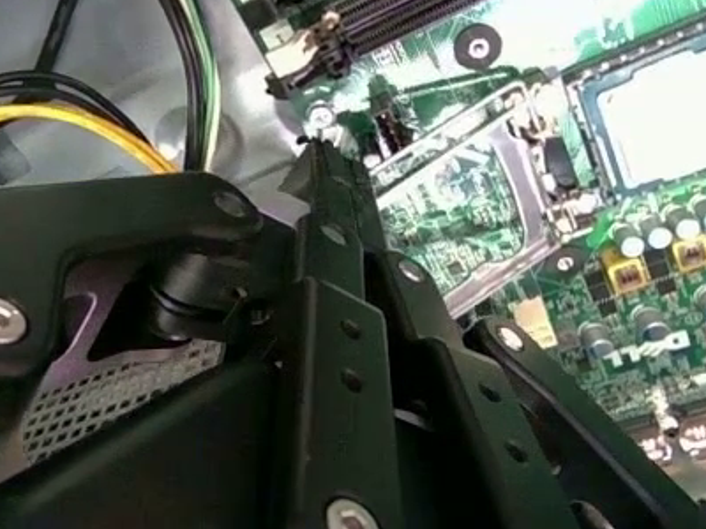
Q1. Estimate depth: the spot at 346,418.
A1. The spot at 346,418 is at a depth of 79 mm.

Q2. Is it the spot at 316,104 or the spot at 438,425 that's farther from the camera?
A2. Between the spot at 316,104 and the spot at 438,425, the more distant from the lens is the spot at 316,104.

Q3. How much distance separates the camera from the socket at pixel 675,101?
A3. The z-distance from the camera to the socket at pixel 675,101 is 180 mm.

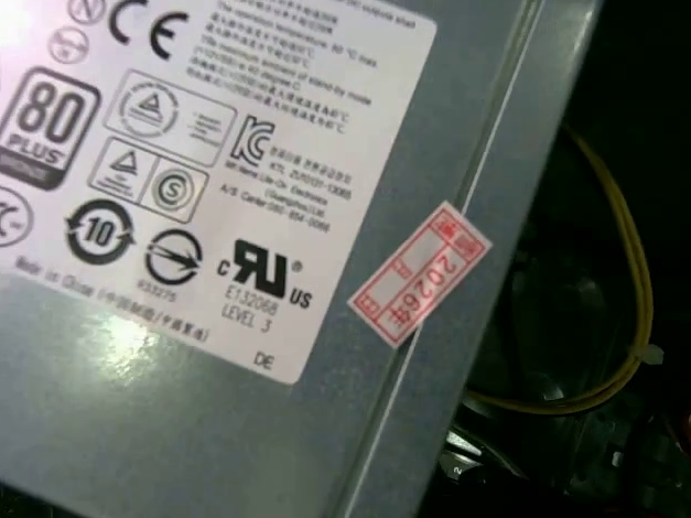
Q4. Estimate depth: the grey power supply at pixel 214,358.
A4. The grey power supply at pixel 214,358 is at a depth of 44 mm.

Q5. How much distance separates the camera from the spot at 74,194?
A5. The z-distance from the camera to the spot at 74,194 is 46 mm.

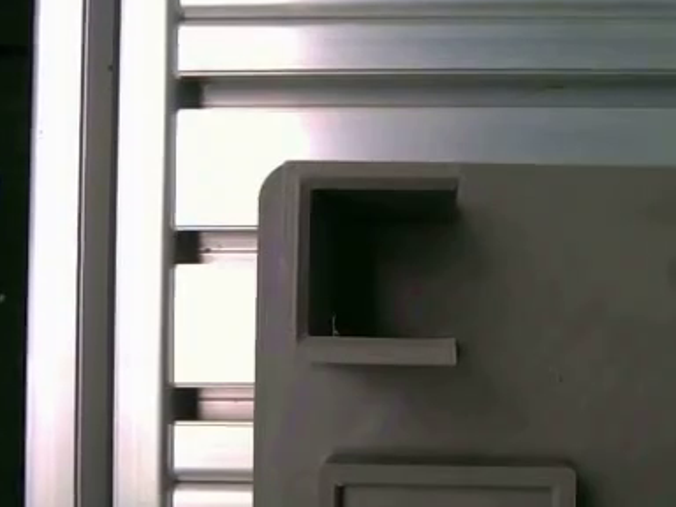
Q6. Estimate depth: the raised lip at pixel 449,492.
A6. The raised lip at pixel 449,492 is at a depth of 153 mm.

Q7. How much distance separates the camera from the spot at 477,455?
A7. The z-distance from the camera to the spot at 477,455 is 162 mm.

